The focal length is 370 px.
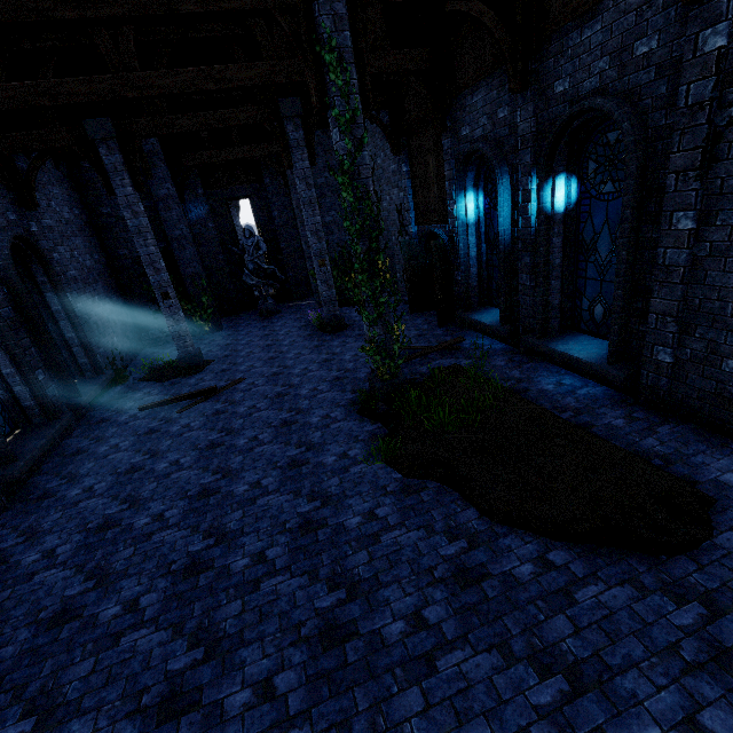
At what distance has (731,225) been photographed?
4.50 metres

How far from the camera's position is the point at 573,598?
3568mm

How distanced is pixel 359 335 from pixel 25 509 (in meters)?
9.02

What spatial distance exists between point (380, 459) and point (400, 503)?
1020 mm

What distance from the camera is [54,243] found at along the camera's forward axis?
35.6 feet

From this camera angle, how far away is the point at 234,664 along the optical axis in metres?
3.54

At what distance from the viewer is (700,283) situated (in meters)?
4.98

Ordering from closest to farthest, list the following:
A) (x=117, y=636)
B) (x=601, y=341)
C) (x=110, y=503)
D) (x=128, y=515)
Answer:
(x=117, y=636) → (x=128, y=515) → (x=110, y=503) → (x=601, y=341)

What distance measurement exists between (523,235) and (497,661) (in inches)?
292

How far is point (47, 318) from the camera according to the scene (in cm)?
1005

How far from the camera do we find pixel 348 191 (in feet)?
20.1

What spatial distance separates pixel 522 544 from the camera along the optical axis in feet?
13.8

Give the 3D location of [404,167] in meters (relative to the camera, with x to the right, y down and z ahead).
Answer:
(1.28, -6.60, 12.18)

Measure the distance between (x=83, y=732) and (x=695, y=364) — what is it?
824cm

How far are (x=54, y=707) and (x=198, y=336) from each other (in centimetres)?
1420

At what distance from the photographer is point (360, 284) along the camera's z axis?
674 cm

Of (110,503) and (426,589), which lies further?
(110,503)

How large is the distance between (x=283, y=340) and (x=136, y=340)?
6.76 metres

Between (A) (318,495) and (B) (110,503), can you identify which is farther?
(B) (110,503)

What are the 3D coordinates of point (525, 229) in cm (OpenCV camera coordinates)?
(334, -289, 773)

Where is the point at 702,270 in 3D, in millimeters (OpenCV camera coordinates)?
(4511, -1283, 4918)

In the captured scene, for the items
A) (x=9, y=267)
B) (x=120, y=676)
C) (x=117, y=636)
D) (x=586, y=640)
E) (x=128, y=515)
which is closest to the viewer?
(x=586, y=640)

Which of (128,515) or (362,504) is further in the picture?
(128,515)
